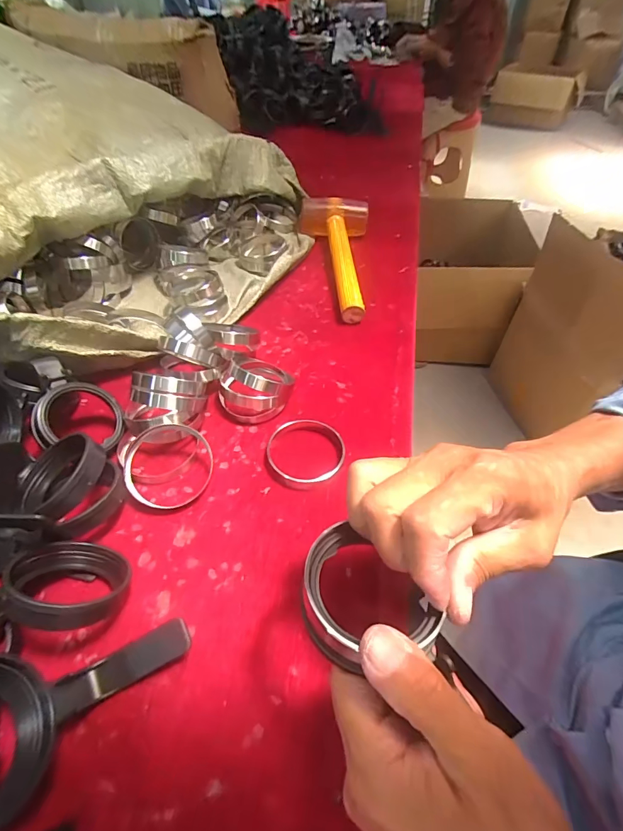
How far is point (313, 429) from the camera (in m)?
0.37
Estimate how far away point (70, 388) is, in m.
0.35
